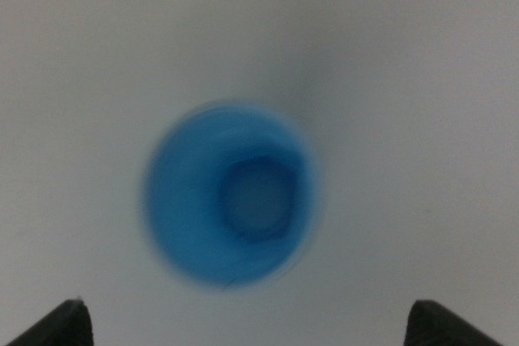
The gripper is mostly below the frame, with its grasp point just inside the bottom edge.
What's the distance to the cup seen at (229, 210) from the camera position? Answer in mm. A rough figure will do. Format: JSON Answer: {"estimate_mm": 255}
In which direction and by how much should the end effector translate sideways to align with the cup seen at (229, 210)? Answer in mm. A rough figure will do. Format: JSON Use signs: + is right. Answer: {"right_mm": -1}
